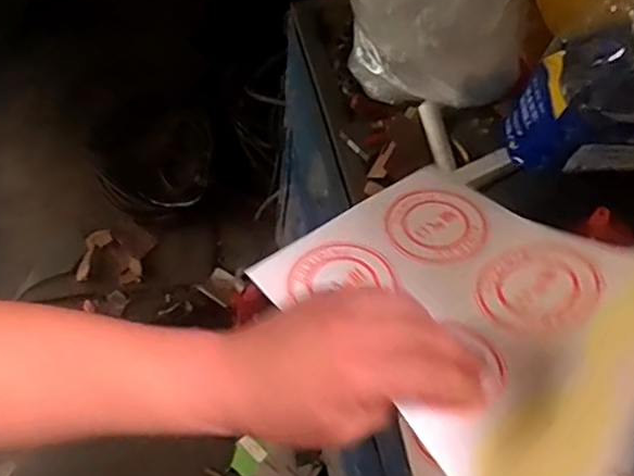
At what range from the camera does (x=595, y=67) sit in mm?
570

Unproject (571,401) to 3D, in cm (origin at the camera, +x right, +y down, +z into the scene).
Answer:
(14.9, 9.4, 36.5)

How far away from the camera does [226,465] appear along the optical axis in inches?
59.24

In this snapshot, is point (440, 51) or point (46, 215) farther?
point (46, 215)

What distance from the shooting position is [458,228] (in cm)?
52.2

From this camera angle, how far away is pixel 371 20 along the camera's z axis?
0.640m

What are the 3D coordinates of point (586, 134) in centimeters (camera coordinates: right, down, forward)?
(27.1, -10.5, 60.5)

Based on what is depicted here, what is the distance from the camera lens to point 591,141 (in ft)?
2.014

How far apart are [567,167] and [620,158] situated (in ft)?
0.173

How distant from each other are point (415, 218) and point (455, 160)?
247 mm

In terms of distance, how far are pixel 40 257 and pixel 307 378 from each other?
5.634 ft

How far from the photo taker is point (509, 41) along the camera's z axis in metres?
0.660

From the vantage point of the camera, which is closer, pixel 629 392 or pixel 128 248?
pixel 629 392

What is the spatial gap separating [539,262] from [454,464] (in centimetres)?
18.0

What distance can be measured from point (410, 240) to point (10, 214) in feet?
5.342

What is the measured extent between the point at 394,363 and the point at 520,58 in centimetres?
47.7

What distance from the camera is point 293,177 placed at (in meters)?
1.305

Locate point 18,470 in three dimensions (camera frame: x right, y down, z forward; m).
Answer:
(-0.712, 0.549, 1.473)

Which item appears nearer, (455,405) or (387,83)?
(455,405)

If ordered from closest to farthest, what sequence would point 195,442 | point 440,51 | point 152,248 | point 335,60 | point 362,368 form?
1. point 362,368
2. point 440,51
3. point 335,60
4. point 195,442
5. point 152,248

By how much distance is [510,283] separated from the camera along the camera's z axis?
469 mm

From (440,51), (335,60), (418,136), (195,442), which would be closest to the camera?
(440,51)

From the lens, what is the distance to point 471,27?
0.647 metres
